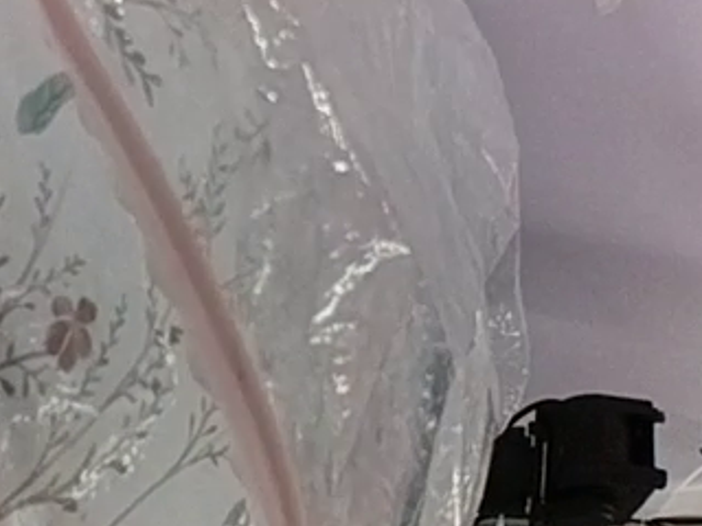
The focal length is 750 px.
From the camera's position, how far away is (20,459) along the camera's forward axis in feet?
0.344

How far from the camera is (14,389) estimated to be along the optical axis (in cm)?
10.4

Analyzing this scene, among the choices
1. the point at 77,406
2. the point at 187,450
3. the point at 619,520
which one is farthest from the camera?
the point at 619,520

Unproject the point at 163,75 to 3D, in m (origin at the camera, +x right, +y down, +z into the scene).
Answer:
(-0.039, -0.040, 0.151)

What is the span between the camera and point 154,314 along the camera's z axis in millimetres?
147

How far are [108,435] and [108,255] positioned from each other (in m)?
0.033

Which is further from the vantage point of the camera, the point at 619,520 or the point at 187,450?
the point at 619,520

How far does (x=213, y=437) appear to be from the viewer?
6.88 inches

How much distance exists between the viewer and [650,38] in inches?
21.21

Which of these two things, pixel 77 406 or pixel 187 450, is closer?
pixel 77 406

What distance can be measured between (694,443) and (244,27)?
0.407 metres

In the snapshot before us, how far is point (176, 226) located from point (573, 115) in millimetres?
490

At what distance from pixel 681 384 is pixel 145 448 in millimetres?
663

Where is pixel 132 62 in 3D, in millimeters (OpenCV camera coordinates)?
(-42, -40, 139)

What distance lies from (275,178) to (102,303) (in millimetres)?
90

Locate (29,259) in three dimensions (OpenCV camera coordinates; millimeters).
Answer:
(-50, -1, 109)

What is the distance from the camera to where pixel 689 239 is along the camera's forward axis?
2.020ft

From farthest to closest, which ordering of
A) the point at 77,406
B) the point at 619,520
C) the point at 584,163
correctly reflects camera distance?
the point at 584,163 → the point at 619,520 → the point at 77,406

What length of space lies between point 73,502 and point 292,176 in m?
0.123

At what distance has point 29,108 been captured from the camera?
108 millimetres

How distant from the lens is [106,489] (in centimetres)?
12.8

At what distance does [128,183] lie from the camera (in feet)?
0.451
